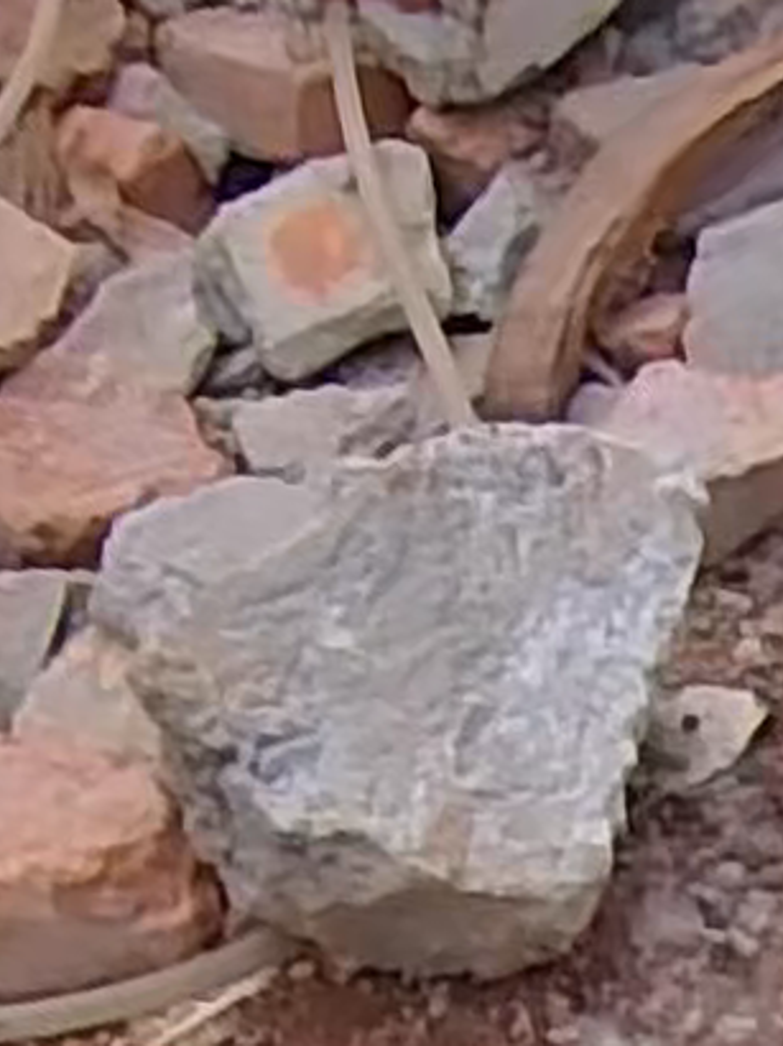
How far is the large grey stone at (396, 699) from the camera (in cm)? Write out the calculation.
Endpoints: (88, 608), (685, 608)
Actual span: about 16.9 cm
Span in the image = 685 - 88 = 597 px
Focal length: about 1970 px
Distance = focal length * actual span / span in the image = 1970 * 16.9 / 597 = 55.8 cm
